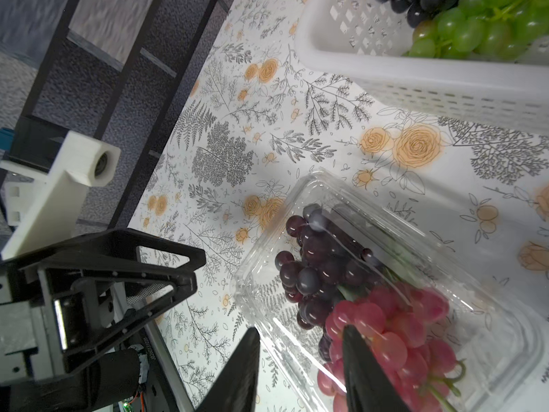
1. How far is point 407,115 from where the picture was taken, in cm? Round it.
21
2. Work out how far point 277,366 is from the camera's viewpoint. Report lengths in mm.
241
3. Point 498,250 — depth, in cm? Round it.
15
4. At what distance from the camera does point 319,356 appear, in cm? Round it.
22
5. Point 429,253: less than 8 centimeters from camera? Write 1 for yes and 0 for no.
0
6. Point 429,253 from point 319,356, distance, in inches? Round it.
5
